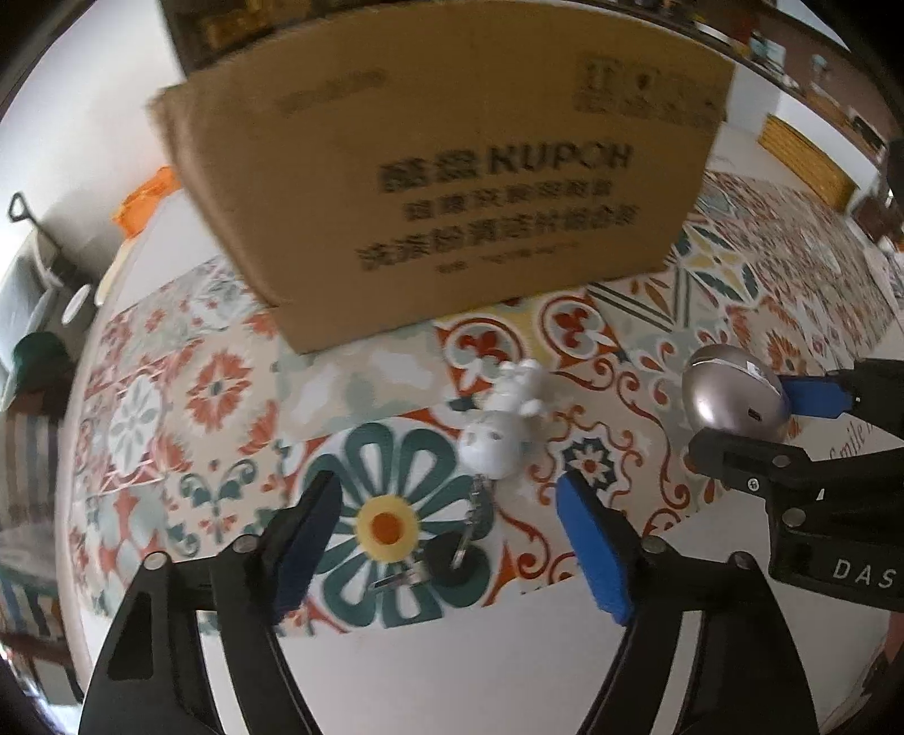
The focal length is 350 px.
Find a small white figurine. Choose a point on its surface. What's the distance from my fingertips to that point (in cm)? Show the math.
Where the fingertips would meet: pixel (447, 474), depth ≈ 13.1 cm
Small white figurine: pixel (494, 445), depth ≈ 12.5 cm
Ahead = object depth − fingertip depth = 12.5 − 13.1 = -0.6 cm
Right of the fingertips ≈ 1.7 cm
Down from the fingertips ≈ -1.3 cm
Total distance = √(ahead² + right² + down²) = √((-0.6)² + 1.7² + (-1.3)²) = 2.2 cm
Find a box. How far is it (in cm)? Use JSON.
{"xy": [387, 167], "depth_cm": 10.3}
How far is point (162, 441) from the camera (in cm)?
16.4
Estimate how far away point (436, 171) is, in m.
0.110
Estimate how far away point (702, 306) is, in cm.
18.0
